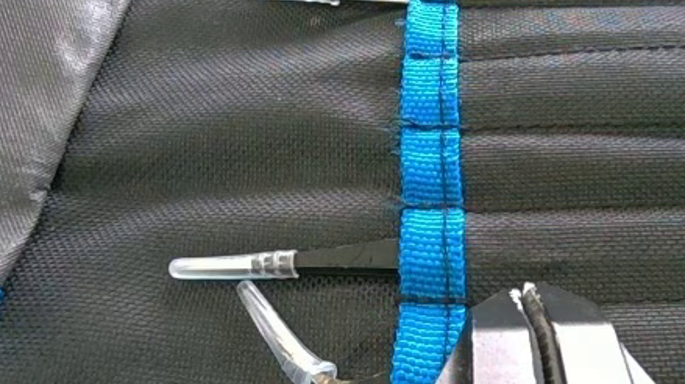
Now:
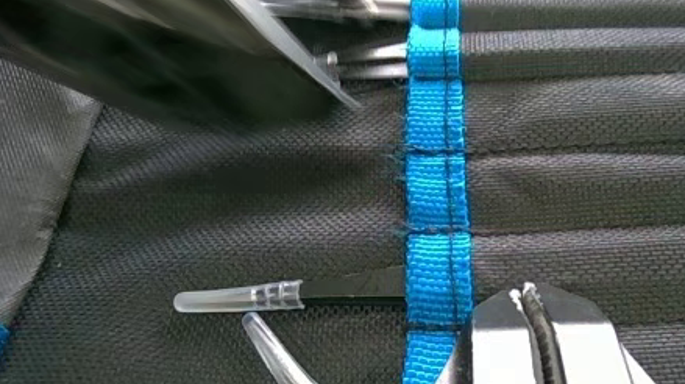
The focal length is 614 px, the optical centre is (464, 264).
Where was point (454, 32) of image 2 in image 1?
[453, 7]
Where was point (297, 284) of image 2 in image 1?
[291, 254]
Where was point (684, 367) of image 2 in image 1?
[667, 345]
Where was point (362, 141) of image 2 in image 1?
[358, 114]
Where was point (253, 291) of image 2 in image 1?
[248, 259]
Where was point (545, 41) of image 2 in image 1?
[544, 23]
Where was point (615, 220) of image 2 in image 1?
[607, 202]
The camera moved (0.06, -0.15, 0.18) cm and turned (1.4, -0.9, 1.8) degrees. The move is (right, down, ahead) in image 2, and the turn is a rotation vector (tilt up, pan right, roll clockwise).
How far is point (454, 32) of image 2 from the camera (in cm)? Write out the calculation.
Same point in image 1: (453, 7)
Lens distortion: small
Without the rotation = (453, 7) rotated by (-1.4, 0.9, -1.8) degrees = (455, 25)
Disparity in y = 25 - 32 = -7 px, too small to triangulate
Estimated depth ~ 13.8 cm
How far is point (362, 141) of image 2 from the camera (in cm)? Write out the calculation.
Same point in image 1: (358, 114)
Lens distortion: small
Without the rotation = (358, 114) rotated by (-1.4, 0.9, -1.8) degrees = (364, 133)
Disparity in y = 133 - 141 = -8 px, too small to triangulate
Estimated depth ~ 12.4 cm
